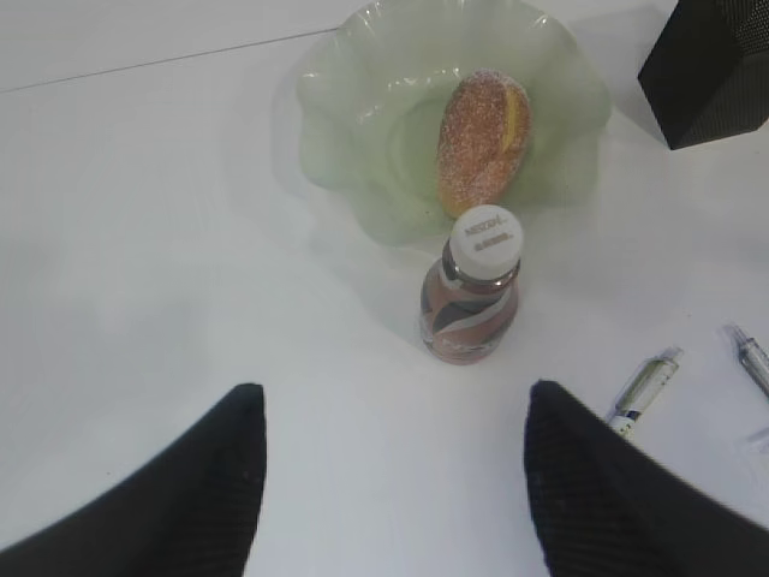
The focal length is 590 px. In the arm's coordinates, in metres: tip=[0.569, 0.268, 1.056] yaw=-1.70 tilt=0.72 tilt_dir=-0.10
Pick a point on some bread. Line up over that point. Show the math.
Bread: pixel (487, 117)
Spot straight below the gripper: (398, 468)
Gap right in the picture ≈ 0.059 m
Gap up in the picture ≈ 0.221 m
Picture right, in the arm's axes = (cos(yaw), sin(yaw)) = (cos(-1.70), sin(-1.70)) = (-0.129, -0.992)
Picture up, in the arm's axes = (-sin(yaw), cos(yaw)) = (0.992, -0.129)
Move = gap right · picture right + gap up · picture up = 0.059 · (-0.129, -0.992) + 0.221 · (0.992, -0.129) = (0.212, -0.087) m
Target = tip + move = (0.569, 0.268) + (0.212, -0.087) = (0.781, 0.181) m
Length of the move = √(0.212² + (-0.087)²) = 0.229 m
Lined up before moving (within 0.02 m)? 0.229 ≥ 0.02, so no
